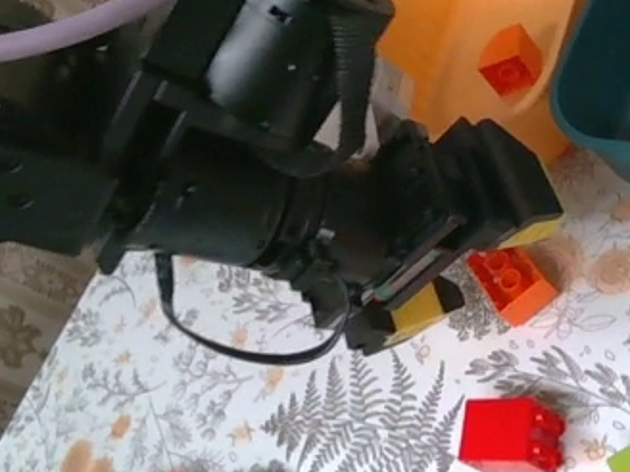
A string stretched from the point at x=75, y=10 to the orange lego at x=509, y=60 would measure 51.5 centimeters.
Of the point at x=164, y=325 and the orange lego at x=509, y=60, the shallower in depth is the orange lego at x=509, y=60.
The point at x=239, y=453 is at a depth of 51.9 centimeters.
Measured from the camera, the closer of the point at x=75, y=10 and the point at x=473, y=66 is the point at x=473, y=66.
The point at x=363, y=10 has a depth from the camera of 23.4 centimeters.
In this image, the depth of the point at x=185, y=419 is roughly 57.7 centimeters.
